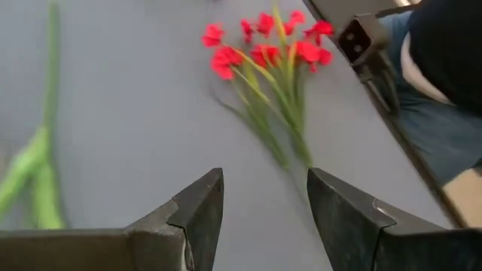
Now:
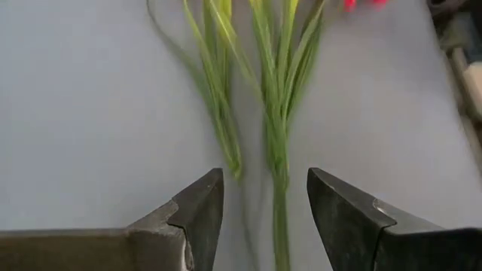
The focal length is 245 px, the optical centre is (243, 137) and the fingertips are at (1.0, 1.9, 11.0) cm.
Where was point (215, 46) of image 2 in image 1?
[256, 104]
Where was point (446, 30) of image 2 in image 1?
[361, 73]
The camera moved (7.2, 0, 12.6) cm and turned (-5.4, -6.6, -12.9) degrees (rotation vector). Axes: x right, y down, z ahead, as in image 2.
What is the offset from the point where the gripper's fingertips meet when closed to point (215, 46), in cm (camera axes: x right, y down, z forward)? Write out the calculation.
Same point in image 1: (256, 104)
Lens distortion: small
With the camera's turn undone = (256, 104) rotated by (5.4, 6.6, 12.9) degrees = (295, 87)
Parallax in x = 295 − 215 = 80 px
Pixels from centre = 295 − 243 = 52 px
Depth = (focal length × move right − pixels from centre × move ahead) / parallax = (245 × 7.2 − 52 × 12.6) / 80 = (1764 − 655.2) / 80 = 1108.8 / 80 = 13.9 cm
Right of the camera = (x − centre x) × depth / focal length = (215 − 243) × 13.9 / 245 = -1.6 cm
Down from the camera = (y − centre y) × depth / focal length = (46 − 137) × 13.9 / 245 = -5.2 cm
Offset = (right, down, depth) − fingertips = (-1.6, -5.2, 13.9) − (1.0, 1.9, 11.0) = (-2.6, -7.1, 2.9) cm
Is that point where the fingertips would close? no
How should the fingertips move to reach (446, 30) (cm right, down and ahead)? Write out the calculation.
Same point in image 1: (361, 73)
Lens distortion: small
With the camera's turn undone = (361, 73) rotated by (5.4, 6.6, 12.9) degrees = (417, 77)
Parallax in y = 77 − 30 = 47 px
Pixels from centre = 77 − 137 = -60 px
Depth = (focal length × move down − pixels from centre × move ahead) / parallax = (245 × 0 − (-60) × 12.6) / 47 = (0 − (-756)) / 47 = 756 / 47 = 16.1 cm
Right of the camera ≈ 13.5 cm
Down from the camera ≈ -7.2 cm
Offset = (right, down, depth) − fingertips = (13.5, -7.2, 16.1) − (1.0, 1.9, 11.0) = (12.5, -9.1, 5.1) cm
Is that point where the fingertips would close? no
